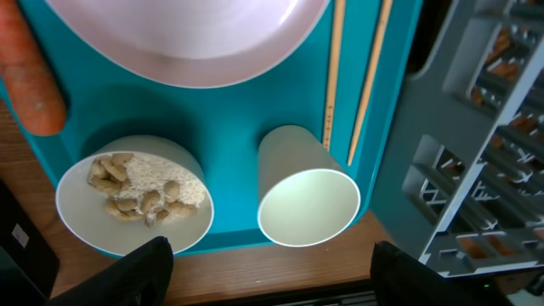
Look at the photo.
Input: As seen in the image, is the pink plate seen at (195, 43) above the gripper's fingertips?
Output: yes
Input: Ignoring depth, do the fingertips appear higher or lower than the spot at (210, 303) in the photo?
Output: higher
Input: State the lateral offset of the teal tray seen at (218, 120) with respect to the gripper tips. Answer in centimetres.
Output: left by 4.7 cm
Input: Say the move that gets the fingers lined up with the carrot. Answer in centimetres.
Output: left by 16.0 cm and up by 4.1 cm
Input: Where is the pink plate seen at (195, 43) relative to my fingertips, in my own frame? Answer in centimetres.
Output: left by 5.5 cm, up by 5.6 cm and forward by 14.4 cm
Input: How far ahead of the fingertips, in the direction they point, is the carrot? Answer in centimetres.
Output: 11.2 cm
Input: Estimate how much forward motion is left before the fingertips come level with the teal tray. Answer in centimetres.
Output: 15.9 cm
